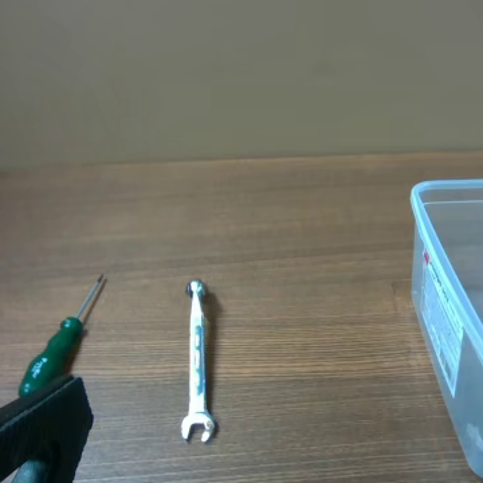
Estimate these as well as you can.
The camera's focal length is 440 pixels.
Whether the green-handled screwdriver is to the gripper's right. Write 1 for yes and 0 for no.
0

Compute the x-y correction (end-effector frame, no approach) needed to point the gripper at the wrench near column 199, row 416.
Left by 61 millimetres and down by 143 millimetres

Still short of the green-handled screwdriver after the jaws advance 70 millimetres straight ahead? Write 1 for yes and 0 for no.
1

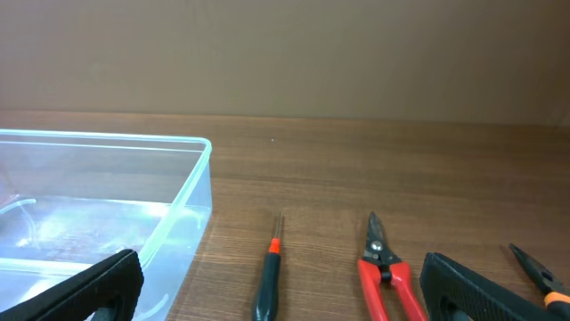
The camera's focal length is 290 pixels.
Whether the pliers near column 383, row 267 is to the gripper's right. Write 1 for yes and 0 for no.
1

Compute the x-y correction (end-effector frame, no approach) needed to point the gripper at the green-handled screwdriver.
Left by 15 millimetres and down by 145 millimetres

Still short of the pliers near column 383, row 267 after the jaws advance 70 millimetres straight ahead? Write 1 for yes and 0 for no.
1

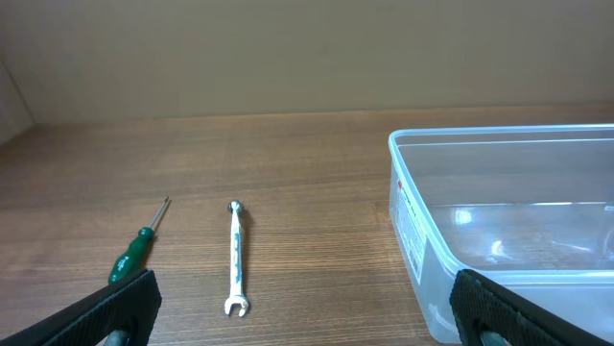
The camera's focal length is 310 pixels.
Whether the green-handled screwdriver is to the gripper's right. Write 1 for yes and 0 for no.
0

Compute the x-y correction (end-effector frame, no approach) needed to point the gripper at the wrench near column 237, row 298.
Left by 61 millimetres and down by 143 millimetres

Still short of the green-handled screwdriver after the jaws advance 250 millimetres straight ahead? Write 1 for yes and 0 for no.
0

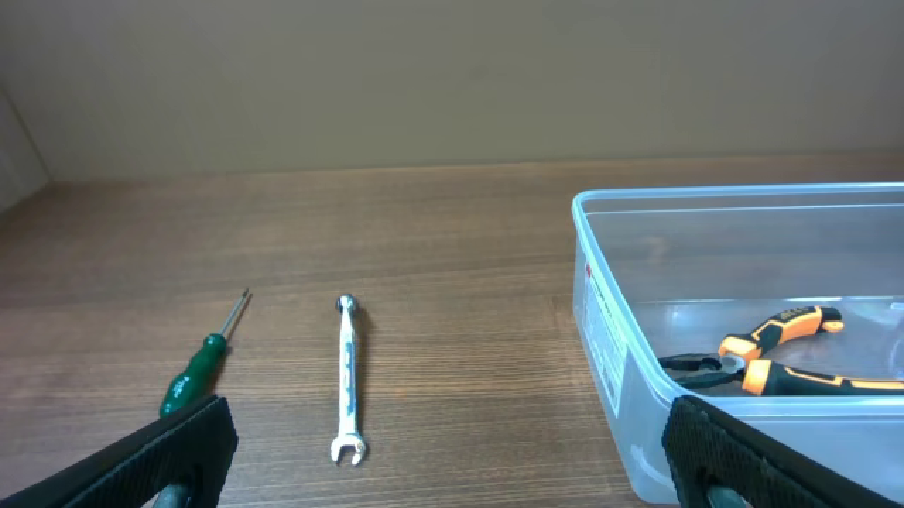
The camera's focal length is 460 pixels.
Whether the wrench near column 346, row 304 is to the gripper's right. Write 1 for yes and 0 for no.
0

Still short of the pliers after the jaws advance 69 millimetres straight ahead? Write 1 for yes and 0 for no.
1

